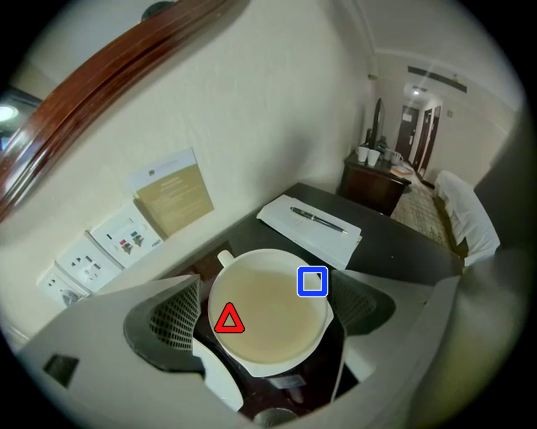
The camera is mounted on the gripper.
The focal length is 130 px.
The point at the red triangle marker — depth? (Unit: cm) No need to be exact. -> 8
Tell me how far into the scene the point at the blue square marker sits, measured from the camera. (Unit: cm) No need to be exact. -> 9
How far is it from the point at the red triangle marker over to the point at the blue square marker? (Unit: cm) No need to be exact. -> 7
